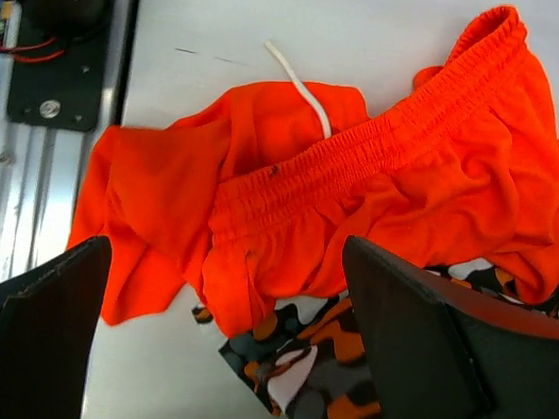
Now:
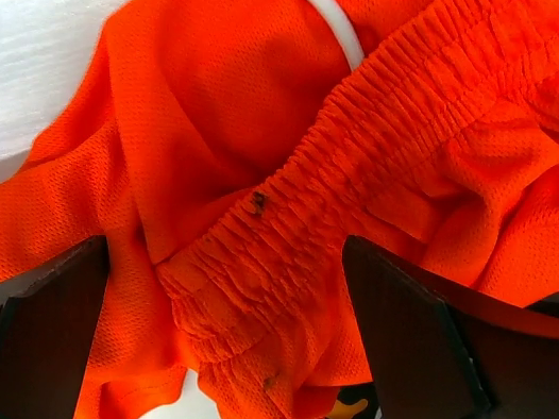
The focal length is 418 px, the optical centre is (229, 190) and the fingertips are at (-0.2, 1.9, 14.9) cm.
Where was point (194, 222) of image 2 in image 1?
[242, 172]
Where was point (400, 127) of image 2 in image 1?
[339, 169]
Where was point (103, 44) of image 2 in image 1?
[225, 96]
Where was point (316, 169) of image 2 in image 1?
[301, 170]
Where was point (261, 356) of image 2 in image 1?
[250, 241]
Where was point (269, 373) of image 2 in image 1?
[251, 249]
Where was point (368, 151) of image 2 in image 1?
[323, 175]
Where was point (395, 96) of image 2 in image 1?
[340, 156]
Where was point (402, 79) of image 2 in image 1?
[344, 150]
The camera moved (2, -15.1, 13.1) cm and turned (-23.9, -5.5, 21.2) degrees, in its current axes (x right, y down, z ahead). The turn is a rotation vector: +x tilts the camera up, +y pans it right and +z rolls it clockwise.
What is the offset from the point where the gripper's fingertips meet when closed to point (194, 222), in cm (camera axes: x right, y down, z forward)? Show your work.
Same point in image 1: (242, 172)
Lens distortion: small
Without the rotation = (242, 172) rotated by (23.9, 5.5, -21.2) degrees = (243, -26)
Parallax in y = -26 − 222 = -248 px
Pixels from centre = -26 − 190 = -216 px
Depth = (focal length × move down − pixels from centre × move ahead) / parallax = (418 × (-15.1) − (-216) × 13.1) / (-248) = (-6311.8 − (-2829.6)) / (-248) = -3482.2 / (-248) = 14.0 cm
Right of the camera = (x − centre x) × depth / focal length = (194 − 229) × 14.0 / 418 = -1.2 cm
Down from the camera = (y − centre y) × depth / focal length = (222 − 190) × 14.0 / 418 = 1.1 cm
From the fingertips = (right, down, depth) − fingertips = (-1.2, 1.1, 14.0) − (-0.2, 1.9, 14.9) = (-1.0, -0.8, -0.9) cm
Would closing now pinch that exact spot? maybe
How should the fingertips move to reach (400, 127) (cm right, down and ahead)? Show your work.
Same point in image 1: (339, 169)
Lens distortion: small
Without the rotation = (339, 169) rotated by (23.9, 5.5, -21.2) degrees = (348, -77)
Parallax in y = -77 − 127 = -204 px
Pixels from centre = -77 − 190 = -267 px
Depth = (focal length × move down − pixels from centre × move ahead) / parallax = (418 × (-15.1) − (-267) × 13.1) / (-204) = (-6311.8 − (-3497.7)) / (-204) = -2814.1 / (-204) = 13.8 cm
Right of the camera = (x − centre x) × depth / focal length = (400 − 229) × 13.8 / 418 = 5.6 cm
Down from the camera = (y − centre y) × depth / focal length = (127 − 190) × 13.8 / 418 = -2.1 cm
From the fingertips = (right, down, depth) − fingertips = (5.6, -2.1, 13.8) − (-0.2, 1.9, 14.9) = (5.8, -4.0, -1.1) cm
Would closing now pinch that exact spot? no
